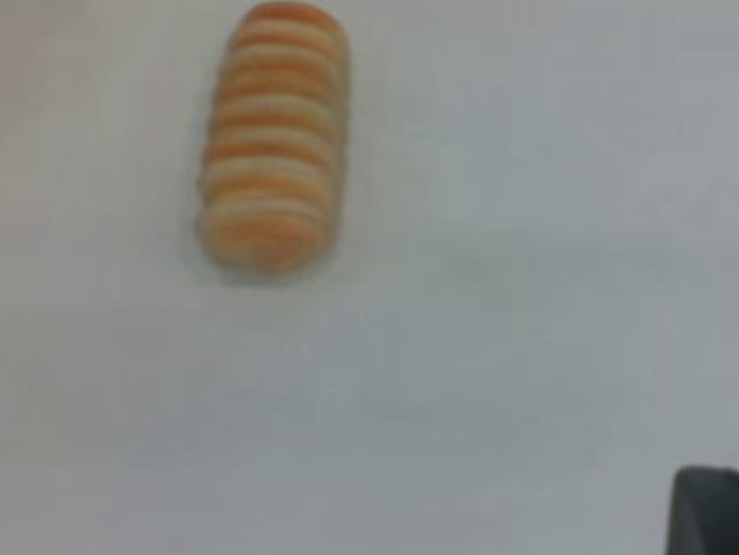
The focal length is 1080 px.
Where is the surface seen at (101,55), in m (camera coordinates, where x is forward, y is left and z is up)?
(0.552, 0.136, 0.113)

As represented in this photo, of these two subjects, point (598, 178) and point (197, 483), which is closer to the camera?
point (197, 483)

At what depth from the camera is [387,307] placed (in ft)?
1.585

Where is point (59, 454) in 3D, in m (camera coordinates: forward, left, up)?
(0.443, 0.126, -0.072)

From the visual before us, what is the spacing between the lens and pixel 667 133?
0.539 metres

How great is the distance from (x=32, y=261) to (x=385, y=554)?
8.12 inches

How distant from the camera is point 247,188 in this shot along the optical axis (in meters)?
0.464

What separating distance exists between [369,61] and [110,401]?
22.1 centimetres

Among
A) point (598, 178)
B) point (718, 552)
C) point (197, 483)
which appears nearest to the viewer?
point (718, 552)

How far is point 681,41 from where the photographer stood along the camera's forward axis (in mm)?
571

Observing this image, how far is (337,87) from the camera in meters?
0.505

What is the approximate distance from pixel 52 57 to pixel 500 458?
0.991 feet

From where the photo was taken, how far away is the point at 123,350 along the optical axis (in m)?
0.468

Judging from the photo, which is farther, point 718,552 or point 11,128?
point 11,128

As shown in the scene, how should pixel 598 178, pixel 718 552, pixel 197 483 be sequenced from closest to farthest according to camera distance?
1. pixel 718 552
2. pixel 197 483
3. pixel 598 178

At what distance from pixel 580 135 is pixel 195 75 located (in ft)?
0.642

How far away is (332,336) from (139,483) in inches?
4.03

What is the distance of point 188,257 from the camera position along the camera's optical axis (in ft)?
1.618

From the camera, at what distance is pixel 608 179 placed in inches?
20.61

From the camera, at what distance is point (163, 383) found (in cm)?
46.1

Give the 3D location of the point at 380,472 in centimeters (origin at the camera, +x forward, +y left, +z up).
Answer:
(44.3, -0.4, -8.0)

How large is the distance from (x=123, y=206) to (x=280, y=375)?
11.5 cm
